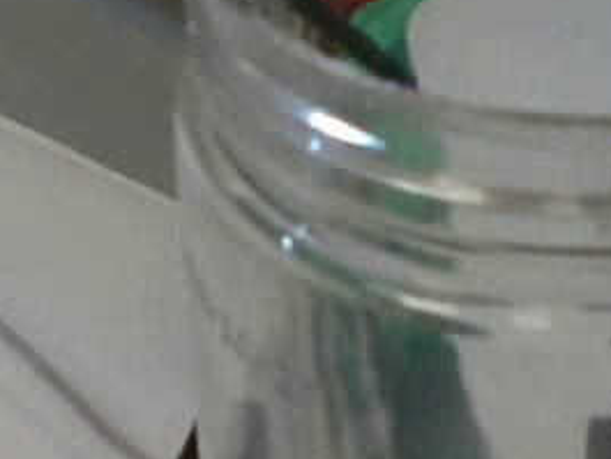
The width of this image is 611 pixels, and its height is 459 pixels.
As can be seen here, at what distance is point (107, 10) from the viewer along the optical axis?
3.407 feet

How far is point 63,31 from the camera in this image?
3.226 ft

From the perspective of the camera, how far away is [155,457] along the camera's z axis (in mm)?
748

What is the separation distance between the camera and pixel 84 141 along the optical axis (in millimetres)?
907

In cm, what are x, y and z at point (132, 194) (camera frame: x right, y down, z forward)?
(-11.2, -2.2, 89.7)

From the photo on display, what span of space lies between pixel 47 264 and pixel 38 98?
15.4 cm

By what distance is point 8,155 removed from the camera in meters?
0.850

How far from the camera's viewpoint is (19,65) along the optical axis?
923 mm

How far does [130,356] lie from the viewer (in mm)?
791

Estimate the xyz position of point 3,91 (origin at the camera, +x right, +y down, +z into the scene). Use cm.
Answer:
(-19.6, -9.0, 89.3)

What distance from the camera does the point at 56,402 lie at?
2.414ft
